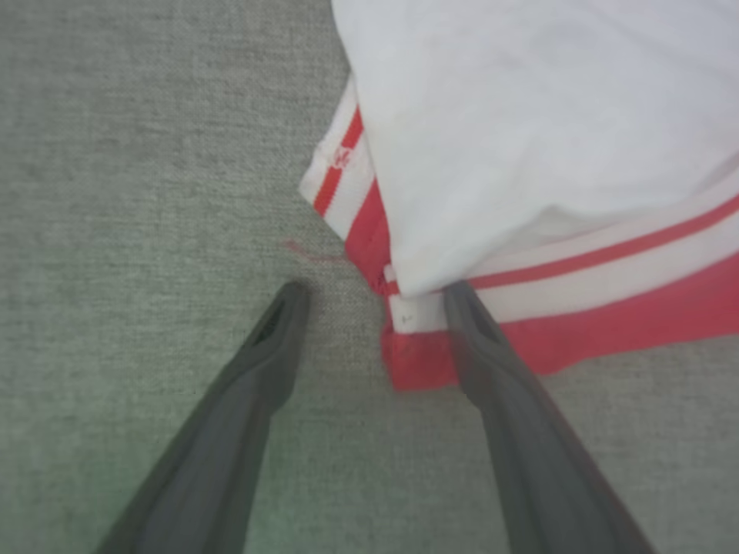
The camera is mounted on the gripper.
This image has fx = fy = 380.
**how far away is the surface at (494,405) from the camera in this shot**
0.072 meters

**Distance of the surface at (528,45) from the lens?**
0.092 meters

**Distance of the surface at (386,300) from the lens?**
0.095 meters

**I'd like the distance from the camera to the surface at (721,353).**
0.104 meters

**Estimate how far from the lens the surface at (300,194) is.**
0.094 meters

